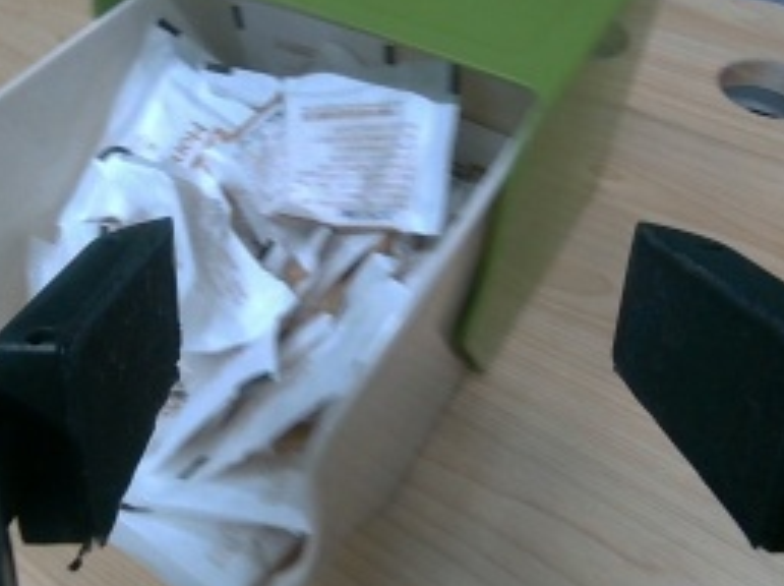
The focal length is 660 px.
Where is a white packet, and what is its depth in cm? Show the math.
Pixel: (370, 135)
Edges: (356, 224), (373, 88)
Span in pixels = sqrt((373 - 356)^2 + (224 - 88)^2) = 137 px
True span: about 4.0 cm
Distance from the camera = focal length * true span / span in pixels = 660 * 4.0 / 137 = 19.3 cm
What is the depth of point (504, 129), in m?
0.186
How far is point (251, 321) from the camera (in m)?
0.176
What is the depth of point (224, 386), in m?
0.173
